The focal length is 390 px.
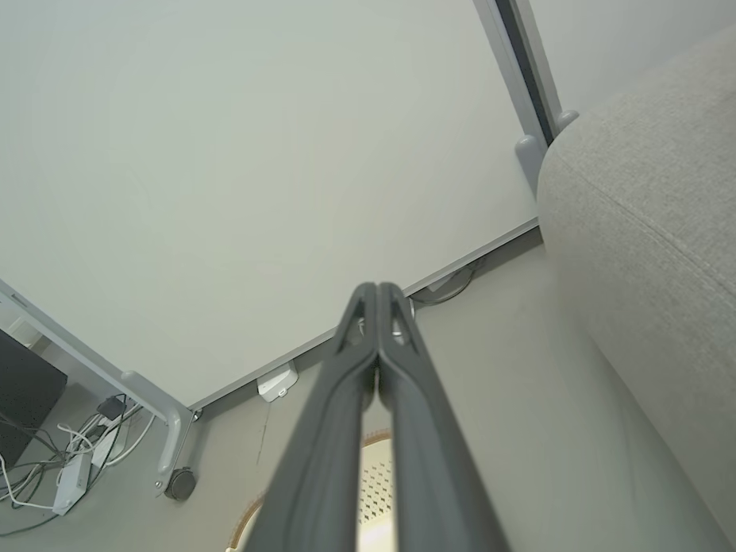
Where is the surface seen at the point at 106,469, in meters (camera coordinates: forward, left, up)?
(1.098, 0.743, -0.551)

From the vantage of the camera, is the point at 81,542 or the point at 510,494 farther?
the point at 81,542

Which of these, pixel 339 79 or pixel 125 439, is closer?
pixel 339 79

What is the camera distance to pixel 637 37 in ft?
1.91

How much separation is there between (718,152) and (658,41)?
1.692 feet

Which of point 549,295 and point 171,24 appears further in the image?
point 549,295

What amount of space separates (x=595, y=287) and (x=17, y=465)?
202.1 cm

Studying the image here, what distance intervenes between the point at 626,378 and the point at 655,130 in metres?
0.22

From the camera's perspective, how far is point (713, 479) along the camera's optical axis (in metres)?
0.24

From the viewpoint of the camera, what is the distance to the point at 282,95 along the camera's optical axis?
59.3cm

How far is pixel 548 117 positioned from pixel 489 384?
1.523 ft

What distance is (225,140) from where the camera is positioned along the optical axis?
621mm

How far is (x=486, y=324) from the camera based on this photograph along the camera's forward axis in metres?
0.73

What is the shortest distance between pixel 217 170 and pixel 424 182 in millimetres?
350

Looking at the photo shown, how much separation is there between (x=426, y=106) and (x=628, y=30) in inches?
13.28

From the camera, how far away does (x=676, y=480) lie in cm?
40.1

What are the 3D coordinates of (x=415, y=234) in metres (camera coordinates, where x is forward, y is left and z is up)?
(0.739, -0.091, 0.079)

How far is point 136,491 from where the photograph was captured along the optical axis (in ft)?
3.10

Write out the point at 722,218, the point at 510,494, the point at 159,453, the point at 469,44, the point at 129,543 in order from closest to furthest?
the point at 722,218, the point at 510,494, the point at 469,44, the point at 129,543, the point at 159,453

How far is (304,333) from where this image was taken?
845mm

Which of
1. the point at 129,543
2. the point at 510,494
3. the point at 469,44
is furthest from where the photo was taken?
the point at 129,543

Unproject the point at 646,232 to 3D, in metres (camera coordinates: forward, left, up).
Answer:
(0.256, -0.192, 0.030)

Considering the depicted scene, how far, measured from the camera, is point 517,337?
66.6 centimetres
